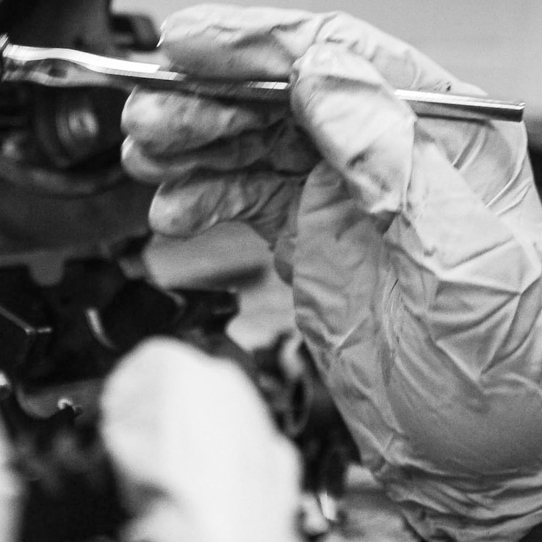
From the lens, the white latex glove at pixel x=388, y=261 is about 17.5 in away.
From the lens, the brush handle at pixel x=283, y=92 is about 17.6 in away.
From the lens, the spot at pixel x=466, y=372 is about 16.5 in away.
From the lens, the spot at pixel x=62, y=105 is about 21.7 in away.
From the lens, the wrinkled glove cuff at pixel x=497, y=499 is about 17.2 in away.
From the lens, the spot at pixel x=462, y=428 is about 16.7 in away.
